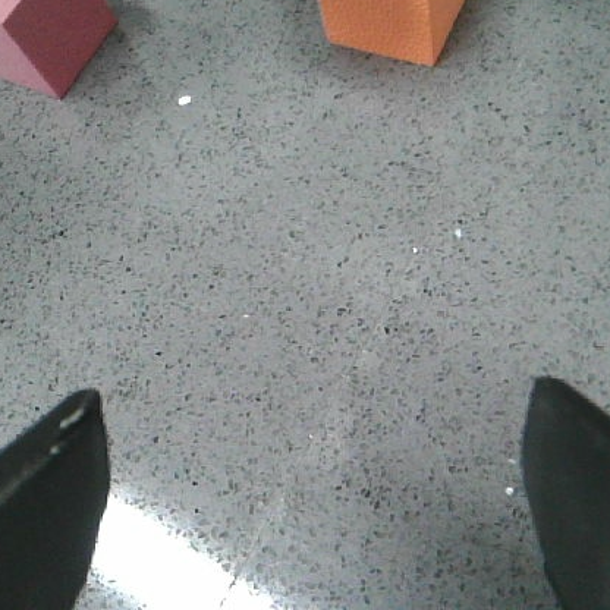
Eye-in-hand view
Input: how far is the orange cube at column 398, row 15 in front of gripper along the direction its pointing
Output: approximately 264 mm
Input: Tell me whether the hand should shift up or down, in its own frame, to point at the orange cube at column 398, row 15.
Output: up
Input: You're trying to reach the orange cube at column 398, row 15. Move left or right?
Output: right
